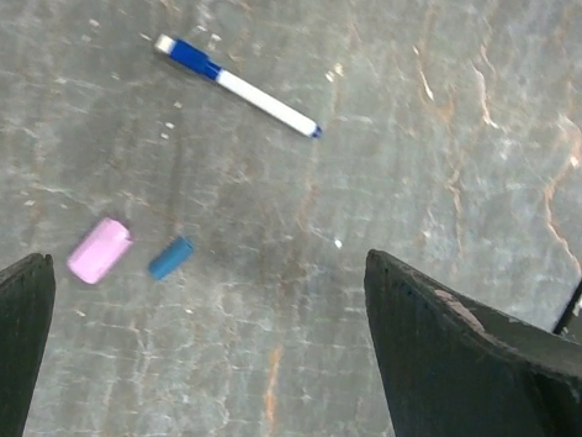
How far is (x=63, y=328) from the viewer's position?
0.337 metres

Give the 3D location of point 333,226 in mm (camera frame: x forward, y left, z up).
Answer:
(353, -26, -5)

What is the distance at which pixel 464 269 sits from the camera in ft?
1.222

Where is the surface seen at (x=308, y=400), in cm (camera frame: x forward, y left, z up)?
(37.3, -1.1, -12.3)

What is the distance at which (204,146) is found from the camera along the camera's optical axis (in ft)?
1.084

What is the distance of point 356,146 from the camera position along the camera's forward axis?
0.346 meters

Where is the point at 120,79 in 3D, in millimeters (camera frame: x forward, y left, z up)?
(315, 105, 86)

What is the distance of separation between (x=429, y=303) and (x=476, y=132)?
0.272m

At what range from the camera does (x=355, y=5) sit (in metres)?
0.330

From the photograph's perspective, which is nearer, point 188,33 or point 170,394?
point 188,33

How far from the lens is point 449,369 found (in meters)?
0.101

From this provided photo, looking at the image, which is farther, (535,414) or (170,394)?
(170,394)

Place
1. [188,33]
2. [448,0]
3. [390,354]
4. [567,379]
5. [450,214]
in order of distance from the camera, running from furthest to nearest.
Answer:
[450,214], [448,0], [188,33], [390,354], [567,379]

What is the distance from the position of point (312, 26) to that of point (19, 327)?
268 millimetres

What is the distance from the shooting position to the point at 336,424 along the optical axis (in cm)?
37.9

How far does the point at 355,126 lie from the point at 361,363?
0.158 meters

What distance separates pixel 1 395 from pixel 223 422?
0.920 ft

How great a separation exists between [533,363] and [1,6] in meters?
0.334

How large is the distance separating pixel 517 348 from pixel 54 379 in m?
0.331

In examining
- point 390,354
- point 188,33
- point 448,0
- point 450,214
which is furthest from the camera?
point 450,214

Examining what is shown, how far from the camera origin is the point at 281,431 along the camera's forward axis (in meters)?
0.374

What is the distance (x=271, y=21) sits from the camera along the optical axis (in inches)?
12.74
